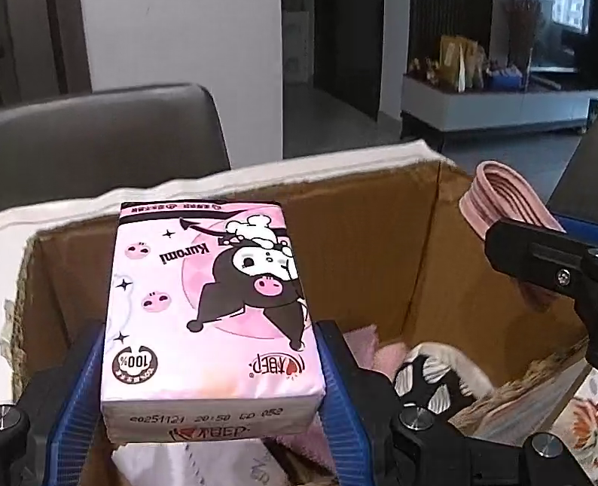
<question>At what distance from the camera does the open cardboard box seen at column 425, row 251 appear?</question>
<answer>Roughly 29.5 centimetres.</answer>
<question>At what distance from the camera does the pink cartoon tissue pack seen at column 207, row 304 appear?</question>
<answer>Roughly 10.8 centimetres.</answer>
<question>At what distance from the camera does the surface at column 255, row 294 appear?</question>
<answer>Roughly 11.3 centimetres.</answer>
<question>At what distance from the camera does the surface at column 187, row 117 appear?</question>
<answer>Roughly 55.9 centimetres.</answer>
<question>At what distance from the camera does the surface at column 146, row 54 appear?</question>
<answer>Roughly 117.5 centimetres.</answer>
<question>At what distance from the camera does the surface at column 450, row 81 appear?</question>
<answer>Roughly 223.4 centimetres.</answer>
